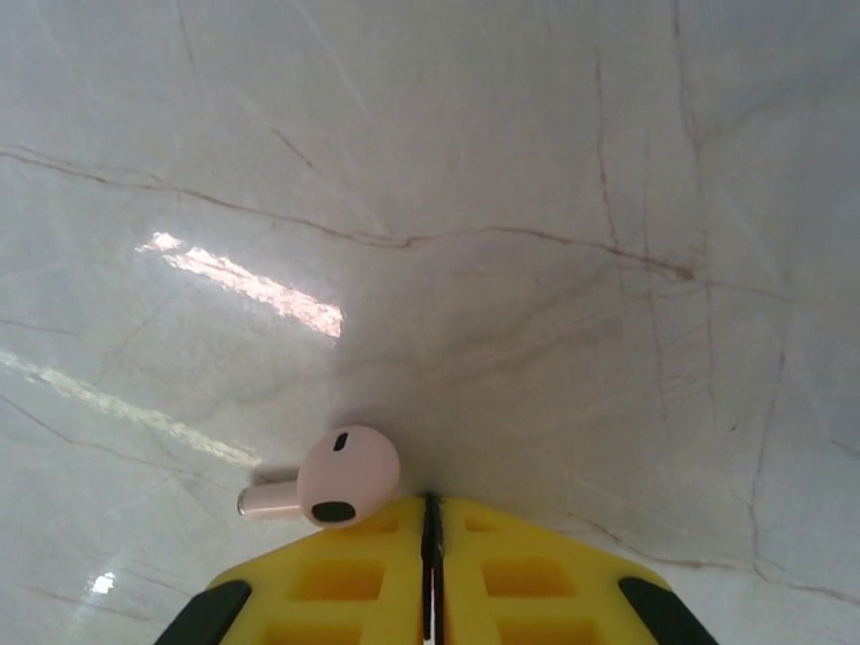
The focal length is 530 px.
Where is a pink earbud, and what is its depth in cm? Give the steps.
Location: (351, 470)
Edge pixels: (304, 461), (348, 525)
Apparent span = √((348 − 304)² + (525 − 461)²) = 78 px
True span ≈ 1.2 cm
Distance from the camera = focal length × true span / apparent span = 530 × 1.2 / 78 = 8.2 cm
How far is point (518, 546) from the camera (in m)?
0.071
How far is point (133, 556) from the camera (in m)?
0.108
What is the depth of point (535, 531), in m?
0.074
